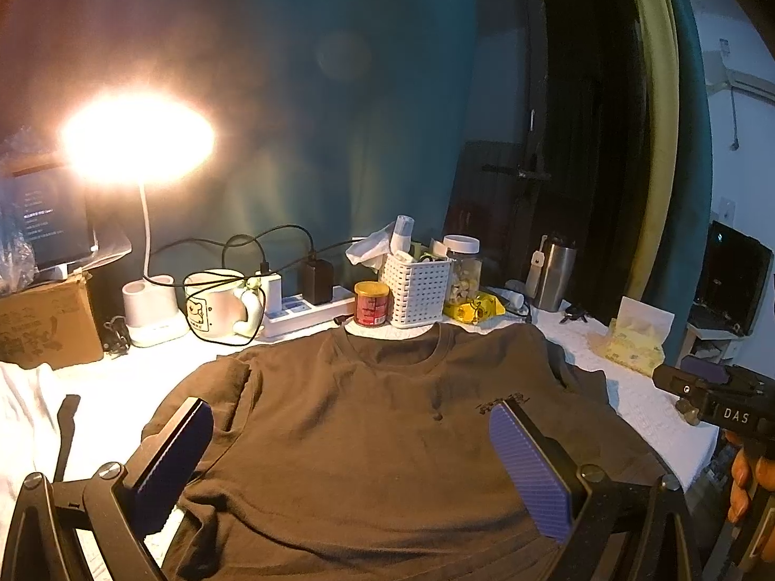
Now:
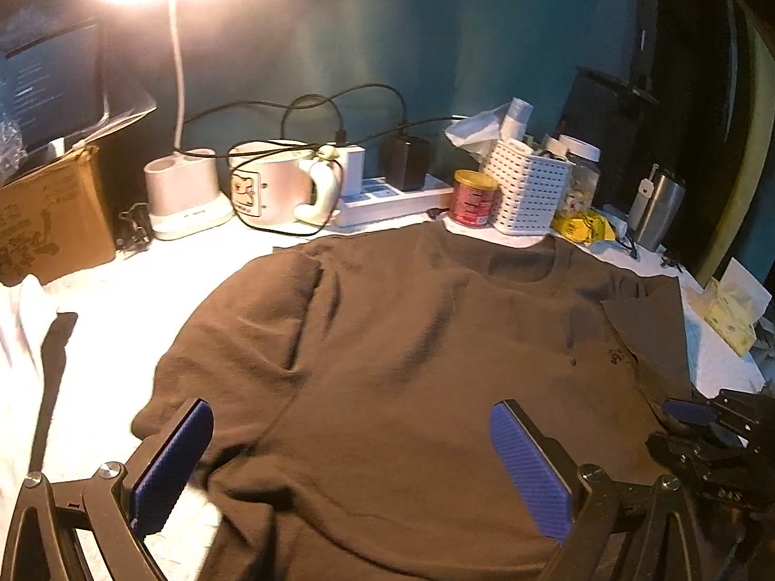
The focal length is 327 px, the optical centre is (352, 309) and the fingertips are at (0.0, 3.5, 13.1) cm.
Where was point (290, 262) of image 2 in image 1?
[228, 366]
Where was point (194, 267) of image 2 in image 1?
[163, 368]
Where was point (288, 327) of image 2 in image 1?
[226, 407]
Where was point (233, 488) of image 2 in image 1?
[192, 495]
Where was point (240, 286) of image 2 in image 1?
[195, 381]
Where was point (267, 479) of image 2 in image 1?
[212, 490]
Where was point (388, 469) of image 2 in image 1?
[288, 487]
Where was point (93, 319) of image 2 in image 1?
[92, 400]
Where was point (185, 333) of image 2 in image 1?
[160, 410]
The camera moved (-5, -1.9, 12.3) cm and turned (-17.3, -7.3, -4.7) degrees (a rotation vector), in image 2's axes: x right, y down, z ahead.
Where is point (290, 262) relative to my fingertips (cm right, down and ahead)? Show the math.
In image 1: (228, 366)
Lens distortion: too large to triangulate
Depth: about 25.7 cm
Right of the camera: about -5.0 cm
Down from the camera: about -3.8 cm
Offset = (right, down, depth) - fingertips = (-5.0, -3.8, 25.7) - (0.0, 3.5, 13.1) = (-5.0, -7.3, 12.6) cm
Between the fingers? no
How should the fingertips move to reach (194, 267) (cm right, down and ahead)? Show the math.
In image 1: (163, 368)
Lens distortion: too large to triangulate
Depth: about 28.6 cm
Right of the camera: about -15.2 cm
Down from the camera: about -4.1 cm
Offset = (right, down, depth) - fingertips = (-15.2, -4.1, 28.6) - (0.0, 3.5, 13.1) = (-15.2, -7.6, 15.5) cm
Between the fingers? no
